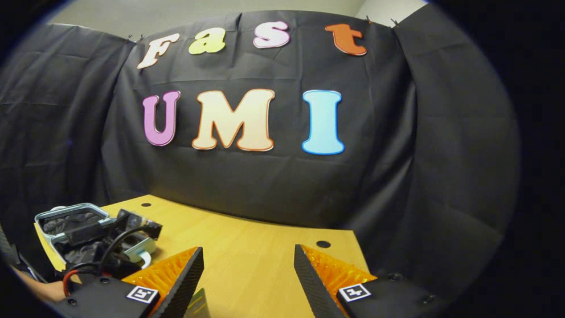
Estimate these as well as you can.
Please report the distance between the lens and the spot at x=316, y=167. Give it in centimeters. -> 72.1 cm.
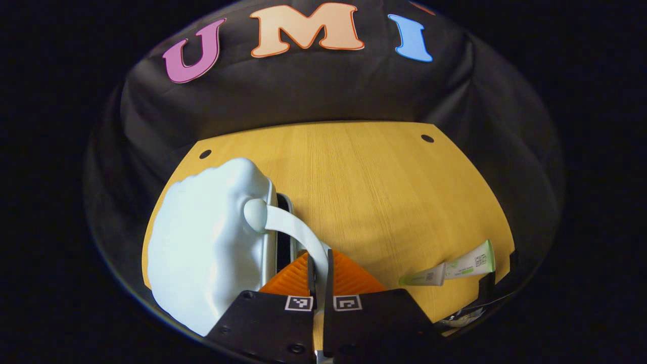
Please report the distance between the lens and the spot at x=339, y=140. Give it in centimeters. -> 47.7 cm.
